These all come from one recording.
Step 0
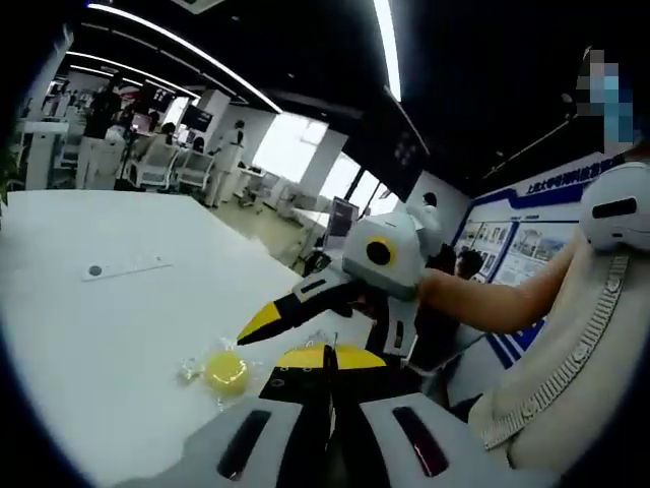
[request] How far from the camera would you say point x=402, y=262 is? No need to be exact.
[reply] 0.17 m
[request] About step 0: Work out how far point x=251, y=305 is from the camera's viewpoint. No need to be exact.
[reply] 0.55 m
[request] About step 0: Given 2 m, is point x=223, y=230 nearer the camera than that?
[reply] yes
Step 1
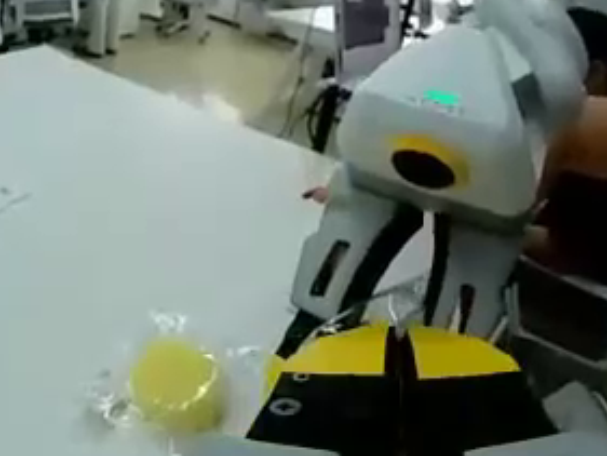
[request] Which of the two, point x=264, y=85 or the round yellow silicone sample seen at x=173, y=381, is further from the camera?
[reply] point x=264, y=85
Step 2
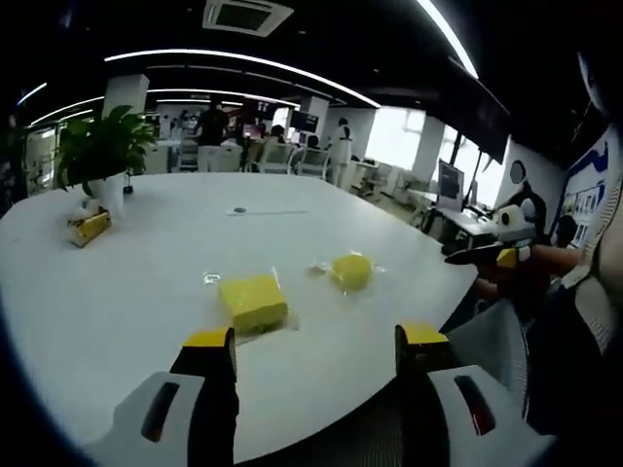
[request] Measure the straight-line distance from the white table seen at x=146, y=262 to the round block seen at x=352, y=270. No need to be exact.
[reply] 0.42 m
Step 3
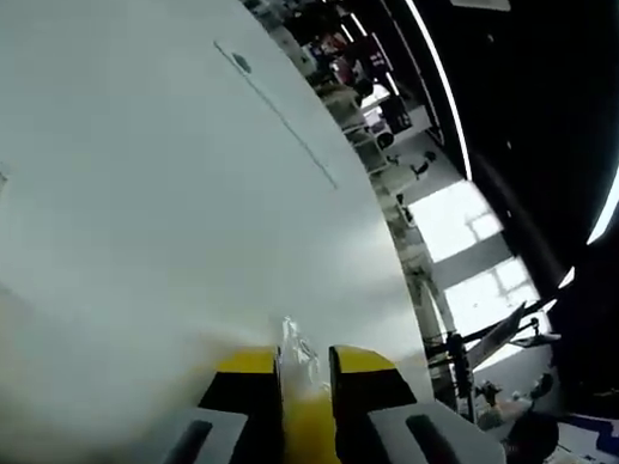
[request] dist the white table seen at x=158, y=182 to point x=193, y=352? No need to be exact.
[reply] 0.08 m
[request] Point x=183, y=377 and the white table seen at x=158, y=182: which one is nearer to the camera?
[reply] point x=183, y=377
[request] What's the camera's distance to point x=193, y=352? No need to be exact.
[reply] 0.08 m
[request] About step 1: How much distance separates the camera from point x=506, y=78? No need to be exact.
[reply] 0.13 m
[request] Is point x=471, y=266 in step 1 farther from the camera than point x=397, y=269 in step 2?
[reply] no
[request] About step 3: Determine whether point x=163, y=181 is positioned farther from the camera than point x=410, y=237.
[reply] no
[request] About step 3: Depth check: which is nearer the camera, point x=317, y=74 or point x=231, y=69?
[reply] point x=231, y=69
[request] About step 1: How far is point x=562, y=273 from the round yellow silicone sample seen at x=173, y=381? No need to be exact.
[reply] 0.84 m
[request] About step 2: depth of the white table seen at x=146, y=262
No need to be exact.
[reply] 0.31 m
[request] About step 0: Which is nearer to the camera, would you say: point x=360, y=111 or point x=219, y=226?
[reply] point x=219, y=226
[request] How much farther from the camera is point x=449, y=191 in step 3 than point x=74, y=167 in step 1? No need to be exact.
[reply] 4.40 m
